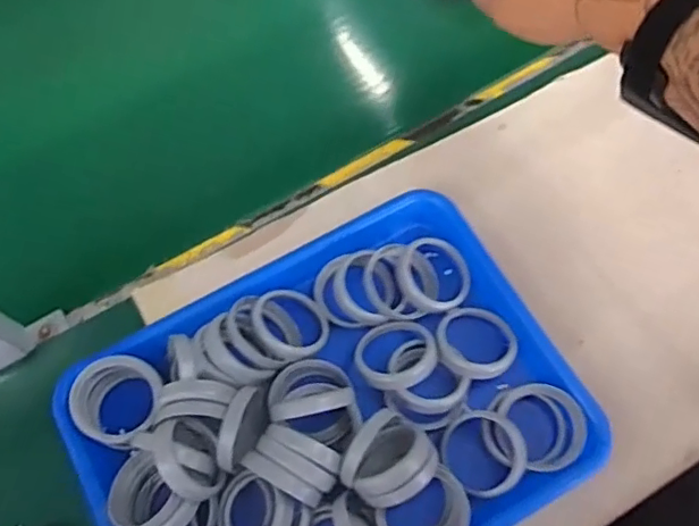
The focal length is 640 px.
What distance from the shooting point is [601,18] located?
1.232 feet

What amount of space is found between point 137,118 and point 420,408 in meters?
0.438

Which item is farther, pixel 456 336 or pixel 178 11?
pixel 178 11

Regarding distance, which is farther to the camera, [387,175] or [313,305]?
[387,175]

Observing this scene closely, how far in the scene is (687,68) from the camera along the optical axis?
1.085ft

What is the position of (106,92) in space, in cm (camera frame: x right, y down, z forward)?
(-25.0, -17.5, 67.5)

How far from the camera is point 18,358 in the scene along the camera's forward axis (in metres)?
0.495

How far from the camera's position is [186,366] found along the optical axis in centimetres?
44.1

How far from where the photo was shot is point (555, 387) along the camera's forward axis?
451 mm

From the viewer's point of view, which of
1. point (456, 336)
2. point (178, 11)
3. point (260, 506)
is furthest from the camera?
point (178, 11)

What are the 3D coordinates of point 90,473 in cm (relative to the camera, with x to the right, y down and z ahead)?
(-17.9, 14.6, 44.3)

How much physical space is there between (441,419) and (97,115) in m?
0.466

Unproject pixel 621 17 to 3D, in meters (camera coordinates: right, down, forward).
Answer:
(0.155, -0.139, 0.363)

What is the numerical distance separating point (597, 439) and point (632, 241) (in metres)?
0.177

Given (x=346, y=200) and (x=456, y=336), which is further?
(x=346, y=200)

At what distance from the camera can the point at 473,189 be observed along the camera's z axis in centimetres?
55.0

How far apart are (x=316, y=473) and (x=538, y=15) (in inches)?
13.07

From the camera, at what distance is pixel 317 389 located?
0.433 m

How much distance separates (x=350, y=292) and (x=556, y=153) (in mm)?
220

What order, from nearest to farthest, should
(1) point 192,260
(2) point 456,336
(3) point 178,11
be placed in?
1. (2) point 456,336
2. (1) point 192,260
3. (3) point 178,11

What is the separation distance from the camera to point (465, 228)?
0.506 metres

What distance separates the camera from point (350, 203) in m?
0.549

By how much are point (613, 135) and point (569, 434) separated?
264 millimetres
